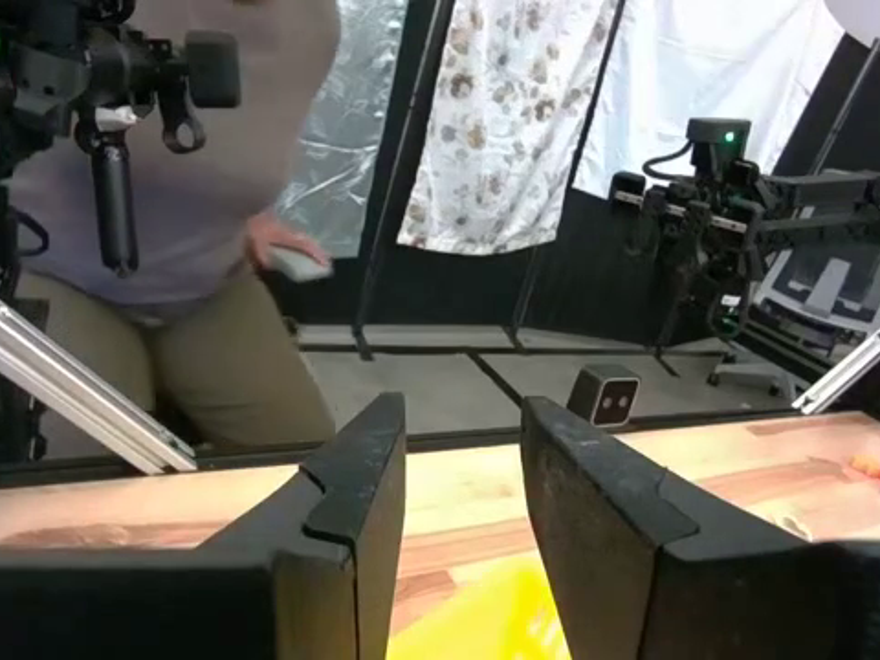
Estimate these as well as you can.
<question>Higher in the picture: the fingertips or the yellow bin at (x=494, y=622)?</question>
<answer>the fingertips</answer>
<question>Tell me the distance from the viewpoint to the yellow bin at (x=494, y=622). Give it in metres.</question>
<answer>0.285 metres</answer>
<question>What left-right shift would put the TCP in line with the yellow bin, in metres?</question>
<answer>0.026 metres right</answer>
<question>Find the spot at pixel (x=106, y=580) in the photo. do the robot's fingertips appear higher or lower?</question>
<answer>higher</answer>
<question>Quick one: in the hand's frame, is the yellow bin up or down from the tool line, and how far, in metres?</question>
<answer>0.178 metres down</answer>
